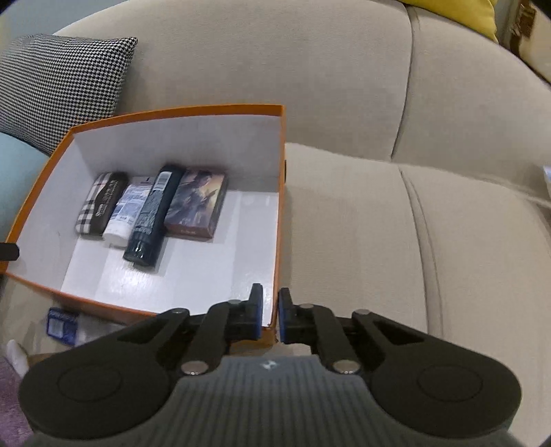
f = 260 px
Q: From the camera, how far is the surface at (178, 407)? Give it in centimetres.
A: 4 centimeters
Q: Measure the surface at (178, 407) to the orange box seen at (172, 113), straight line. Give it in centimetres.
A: 28 centimeters
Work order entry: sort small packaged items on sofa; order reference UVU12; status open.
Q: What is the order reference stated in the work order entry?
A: The order reference is UVU12.
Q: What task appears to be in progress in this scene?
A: Placing small items into a drawer or box
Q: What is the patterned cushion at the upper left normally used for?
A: Providing comfort or decoration on a sofa
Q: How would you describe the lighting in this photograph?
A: The scene is lit by soft, fairly even light, with gentle shadows.
